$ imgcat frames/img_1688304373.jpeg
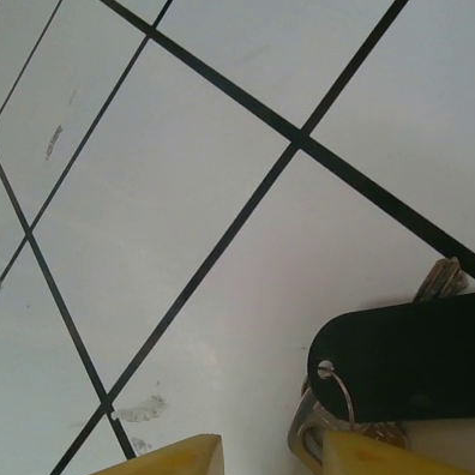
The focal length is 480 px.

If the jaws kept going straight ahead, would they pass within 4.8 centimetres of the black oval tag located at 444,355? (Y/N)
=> Y.
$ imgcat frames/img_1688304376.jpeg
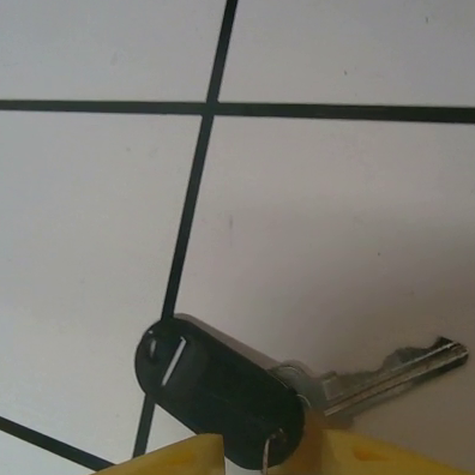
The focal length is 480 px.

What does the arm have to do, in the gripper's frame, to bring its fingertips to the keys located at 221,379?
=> Left: 1.2 centimetres, up: 0.1 centimetres, forward: 2.3 centimetres.
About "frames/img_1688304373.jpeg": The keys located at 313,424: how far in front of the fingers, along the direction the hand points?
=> 1.1 centimetres.
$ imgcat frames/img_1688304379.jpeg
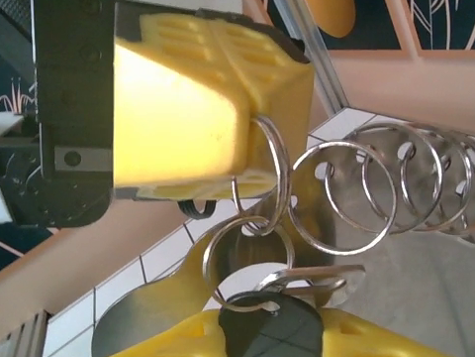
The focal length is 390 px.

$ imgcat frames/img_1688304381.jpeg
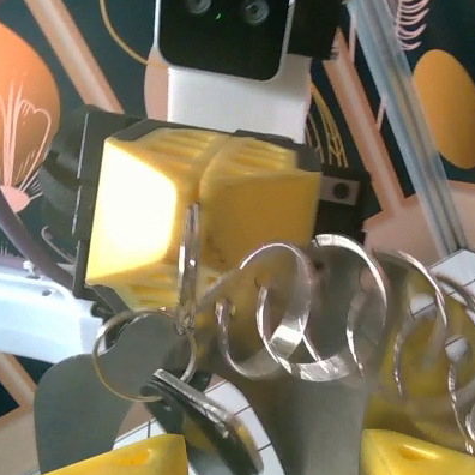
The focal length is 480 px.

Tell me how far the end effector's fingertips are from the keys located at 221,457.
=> 1.1 centimetres.
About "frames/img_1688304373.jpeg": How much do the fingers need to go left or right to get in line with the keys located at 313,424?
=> Right: 0.9 centimetres.
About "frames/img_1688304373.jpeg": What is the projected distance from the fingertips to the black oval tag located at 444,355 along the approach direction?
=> 0.5 centimetres.
